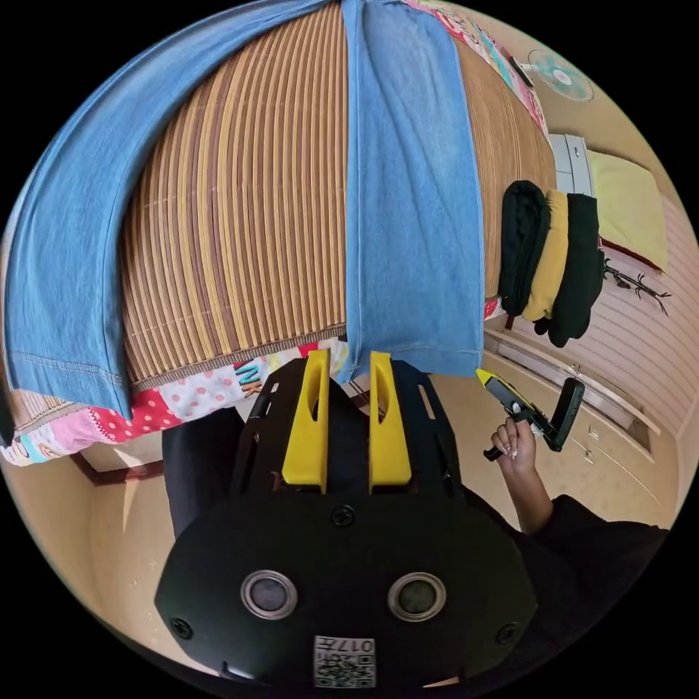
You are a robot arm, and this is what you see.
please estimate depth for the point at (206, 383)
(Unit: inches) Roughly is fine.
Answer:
9 inches.
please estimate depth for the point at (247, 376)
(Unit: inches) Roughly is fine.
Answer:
11 inches.
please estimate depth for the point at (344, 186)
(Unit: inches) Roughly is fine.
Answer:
8 inches.
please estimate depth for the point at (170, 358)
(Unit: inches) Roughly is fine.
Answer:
8 inches.
